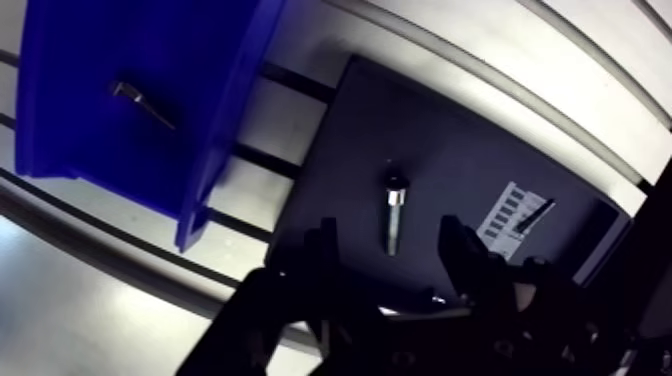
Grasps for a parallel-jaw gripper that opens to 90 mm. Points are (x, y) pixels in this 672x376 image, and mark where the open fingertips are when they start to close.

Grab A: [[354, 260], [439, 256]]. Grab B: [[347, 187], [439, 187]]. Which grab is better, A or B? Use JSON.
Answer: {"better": "B", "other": "slips"}

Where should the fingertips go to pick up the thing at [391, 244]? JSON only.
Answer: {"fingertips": [[363, 216], [421, 216]]}

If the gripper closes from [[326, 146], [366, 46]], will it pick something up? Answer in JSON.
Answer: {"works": false, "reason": "finger_hits_object"}

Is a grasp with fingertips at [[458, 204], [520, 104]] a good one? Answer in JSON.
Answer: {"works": true}

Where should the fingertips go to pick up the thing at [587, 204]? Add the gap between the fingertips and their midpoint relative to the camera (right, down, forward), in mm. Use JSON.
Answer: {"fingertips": [[482, 202], [524, 117]], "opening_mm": 57, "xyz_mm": [106, -18, 205]}

